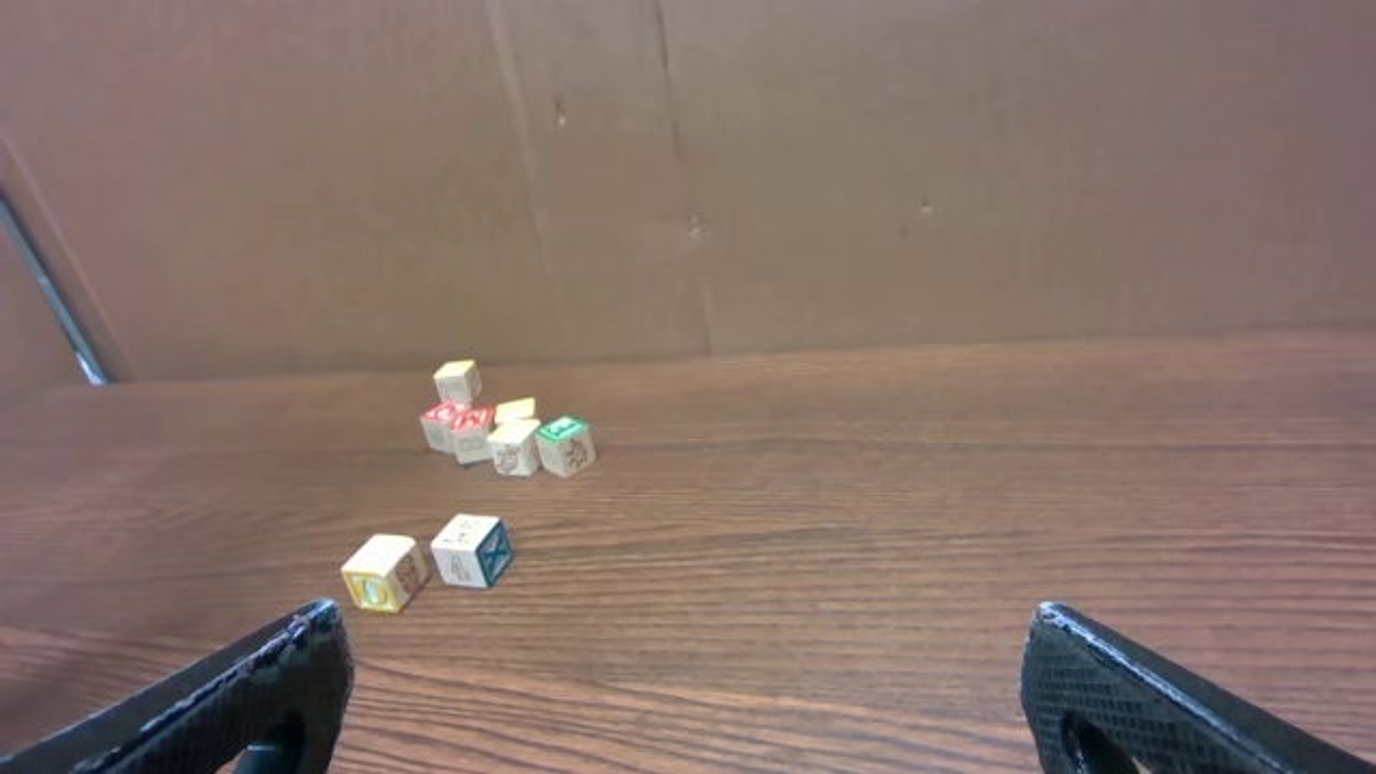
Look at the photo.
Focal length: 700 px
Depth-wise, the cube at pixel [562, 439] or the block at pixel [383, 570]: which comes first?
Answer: The closer one is the block.
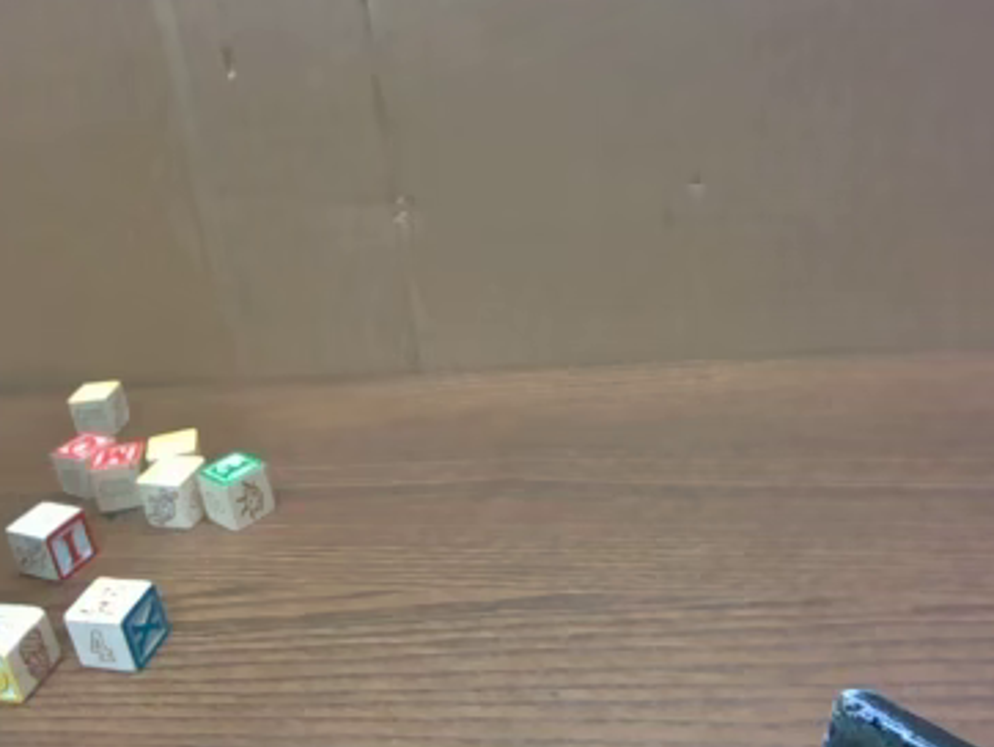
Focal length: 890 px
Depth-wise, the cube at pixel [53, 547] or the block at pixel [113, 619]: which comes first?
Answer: The closer one is the block.
